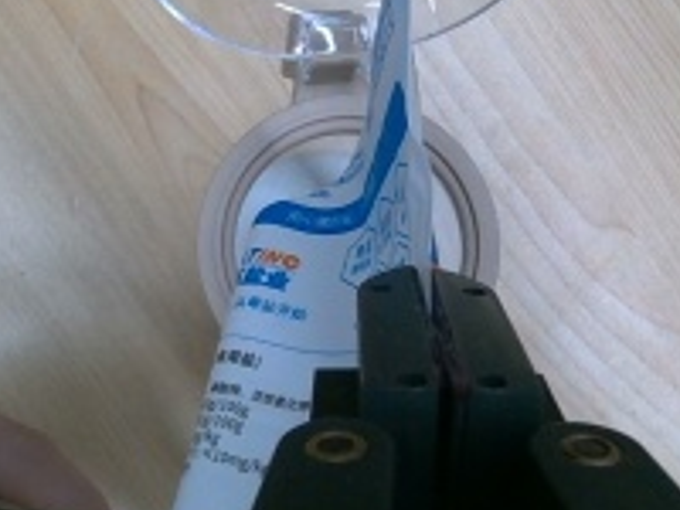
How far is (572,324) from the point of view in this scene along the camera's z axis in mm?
291

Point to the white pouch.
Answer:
(328, 283)

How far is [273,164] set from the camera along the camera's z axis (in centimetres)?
19.4

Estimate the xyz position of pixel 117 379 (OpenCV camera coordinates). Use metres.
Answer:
(-0.082, 0.046, 0.272)

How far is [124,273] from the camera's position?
27.6 centimetres

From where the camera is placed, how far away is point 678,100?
0.997 ft

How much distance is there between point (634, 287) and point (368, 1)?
15.5 centimetres

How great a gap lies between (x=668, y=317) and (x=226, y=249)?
19.6cm

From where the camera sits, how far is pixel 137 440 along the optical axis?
27.1 cm

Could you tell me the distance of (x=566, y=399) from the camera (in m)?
0.288

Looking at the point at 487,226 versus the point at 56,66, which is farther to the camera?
the point at 56,66

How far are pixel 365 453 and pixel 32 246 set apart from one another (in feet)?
0.766

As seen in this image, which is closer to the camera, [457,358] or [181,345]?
[457,358]

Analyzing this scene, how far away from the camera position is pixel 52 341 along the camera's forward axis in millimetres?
271

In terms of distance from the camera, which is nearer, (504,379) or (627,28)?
(504,379)

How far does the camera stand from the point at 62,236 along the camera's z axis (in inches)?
10.84

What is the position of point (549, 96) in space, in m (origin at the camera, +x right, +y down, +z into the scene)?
(0.084, -0.063, 0.299)
